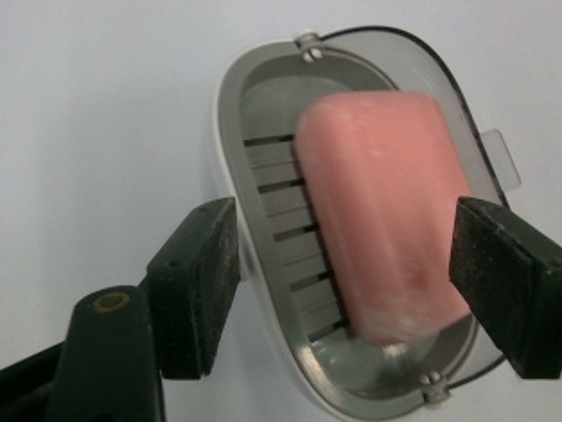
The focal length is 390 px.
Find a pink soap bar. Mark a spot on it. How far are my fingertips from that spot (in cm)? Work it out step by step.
Where the fingertips would meet: at (346, 229), depth ≈ 11.2 cm
Pink soap bar: at (381, 164), depth ≈ 12.4 cm
Ahead = object depth − fingertip depth = 12.4 − 11.2 = 1.2 cm
Right of the fingertips ≈ 1.2 cm
Down from the fingertips ≈ -2.0 cm
Distance = √(ahead² + right² + down²) = √(1.2² + 1.2² + (-2.0)²) = 2.6 cm
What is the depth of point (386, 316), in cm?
11.5
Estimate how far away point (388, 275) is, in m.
0.11
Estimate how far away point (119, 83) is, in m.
0.18
